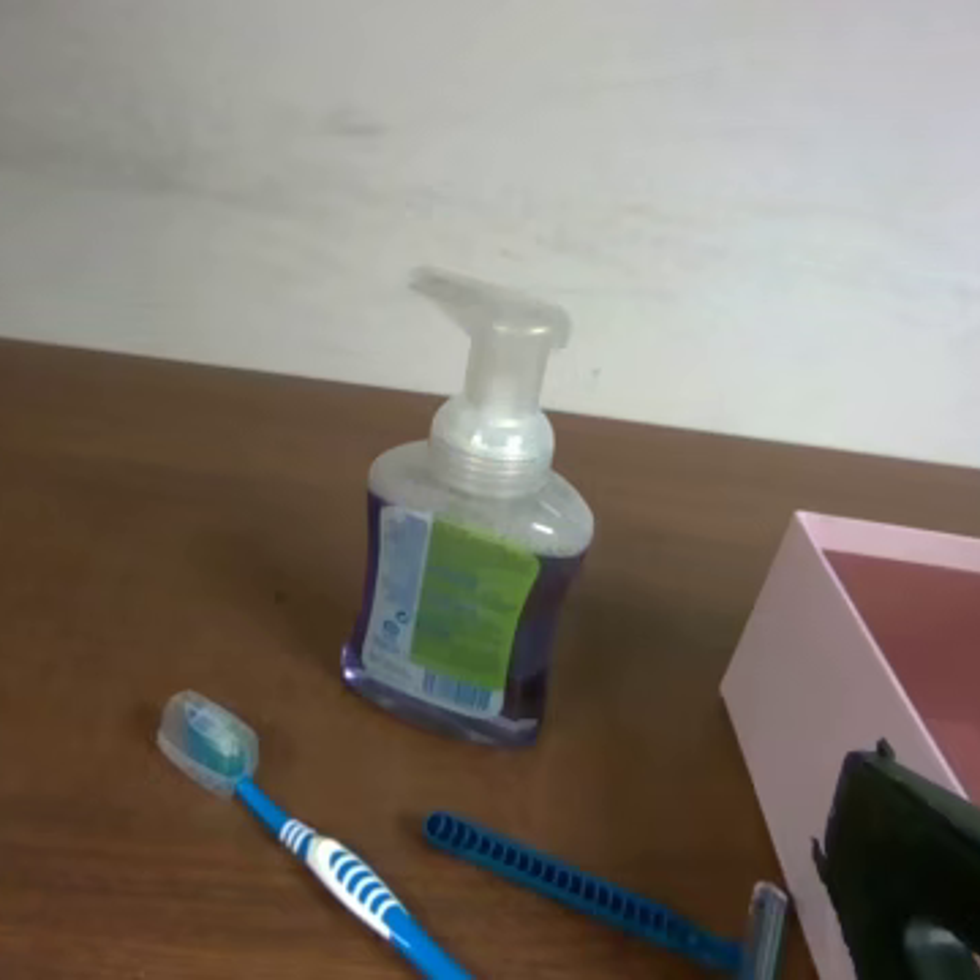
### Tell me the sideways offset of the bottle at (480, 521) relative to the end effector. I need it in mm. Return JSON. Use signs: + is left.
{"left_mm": -24}

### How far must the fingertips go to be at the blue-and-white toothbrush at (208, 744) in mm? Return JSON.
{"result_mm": 221}

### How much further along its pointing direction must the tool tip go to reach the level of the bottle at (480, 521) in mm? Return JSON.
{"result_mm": 187}

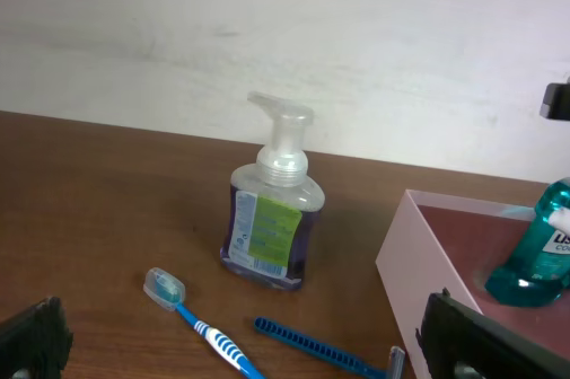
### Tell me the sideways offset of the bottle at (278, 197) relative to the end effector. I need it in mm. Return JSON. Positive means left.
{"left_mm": -24}

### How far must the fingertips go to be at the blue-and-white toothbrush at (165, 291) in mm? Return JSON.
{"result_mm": 221}

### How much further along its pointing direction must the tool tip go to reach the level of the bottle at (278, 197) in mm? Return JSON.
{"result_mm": 186}

